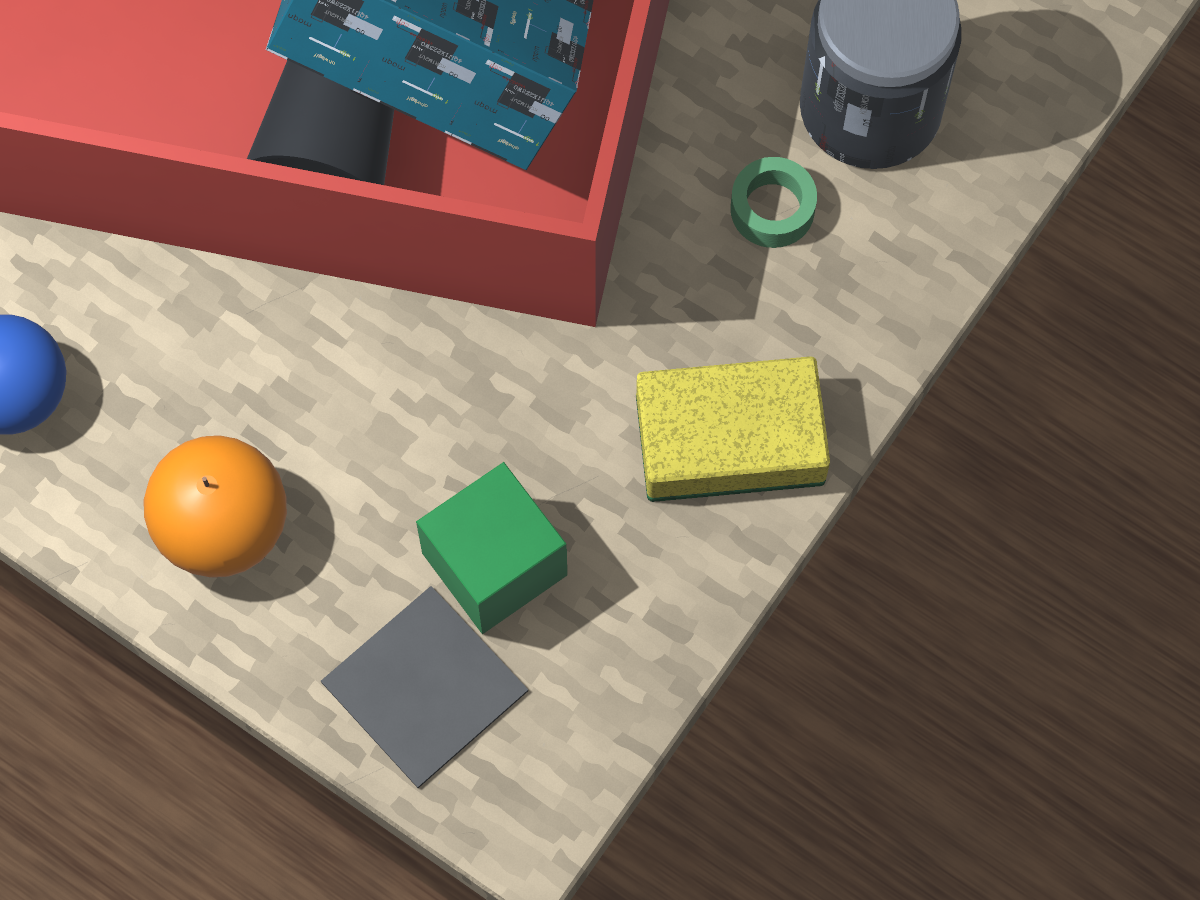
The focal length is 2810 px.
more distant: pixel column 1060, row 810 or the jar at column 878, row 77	pixel column 1060, row 810
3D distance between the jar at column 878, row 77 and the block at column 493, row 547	0.33m
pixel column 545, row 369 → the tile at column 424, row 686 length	0.20m
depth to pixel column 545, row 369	1.60m
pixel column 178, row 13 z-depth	1.67m
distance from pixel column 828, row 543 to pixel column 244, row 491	1.01m
